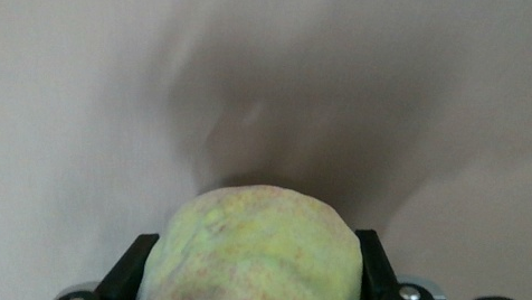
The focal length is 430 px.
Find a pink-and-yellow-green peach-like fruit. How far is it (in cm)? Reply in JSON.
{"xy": [254, 271], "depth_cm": 10.6}
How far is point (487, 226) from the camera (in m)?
0.18
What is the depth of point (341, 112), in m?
0.17
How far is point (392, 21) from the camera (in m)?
0.16
